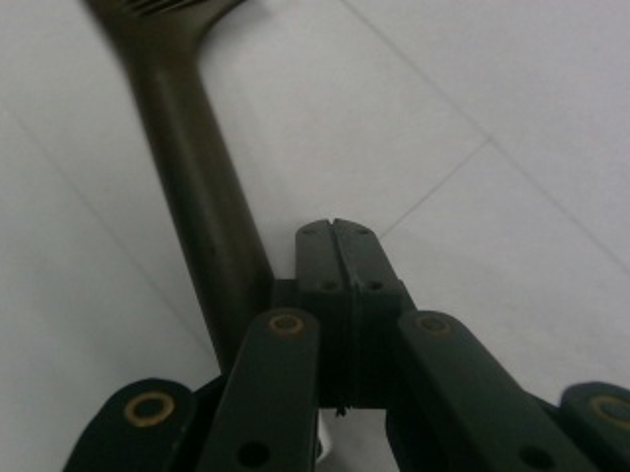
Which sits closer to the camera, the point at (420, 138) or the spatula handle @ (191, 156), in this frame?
That would be the spatula handle @ (191, 156).

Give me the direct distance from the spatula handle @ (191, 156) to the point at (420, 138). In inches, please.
Around 2.4 inches.

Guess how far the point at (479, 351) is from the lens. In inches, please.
Estimated at 2.6 inches.

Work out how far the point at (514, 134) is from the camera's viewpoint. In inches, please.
4.5 inches.

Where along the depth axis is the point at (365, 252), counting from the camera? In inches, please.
Somewhere near 3.4 inches.

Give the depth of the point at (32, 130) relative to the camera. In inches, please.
It's roughly 4.8 inches from the lens.

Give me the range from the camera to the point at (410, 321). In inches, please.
Approximately 2.9 inches.

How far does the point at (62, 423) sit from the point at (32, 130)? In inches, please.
approx 3.3 inches

